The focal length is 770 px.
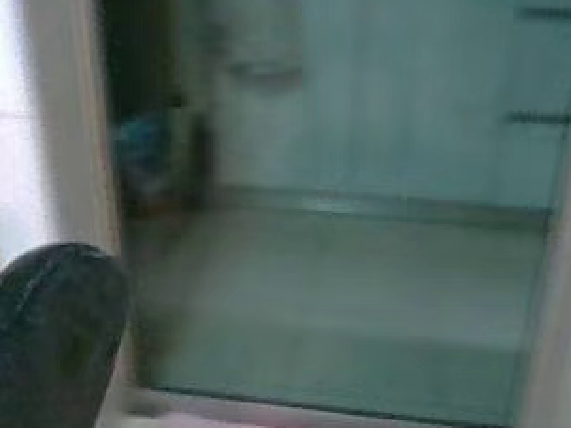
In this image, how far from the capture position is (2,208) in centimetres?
95.3

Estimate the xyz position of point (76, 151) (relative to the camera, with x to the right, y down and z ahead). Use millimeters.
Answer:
(-283, -84, 1044)

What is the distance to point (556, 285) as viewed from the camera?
94.5 centimetres

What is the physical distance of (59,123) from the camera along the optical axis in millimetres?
1012

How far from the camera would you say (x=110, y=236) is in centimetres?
113.8

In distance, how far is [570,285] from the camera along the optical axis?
36.42 inches

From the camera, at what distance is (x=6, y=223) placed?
0.964 meters

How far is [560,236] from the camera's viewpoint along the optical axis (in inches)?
36.73

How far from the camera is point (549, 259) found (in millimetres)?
966

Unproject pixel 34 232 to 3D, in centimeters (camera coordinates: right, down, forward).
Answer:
(-32.2, 2.5, 98.8)

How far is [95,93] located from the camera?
1.020m
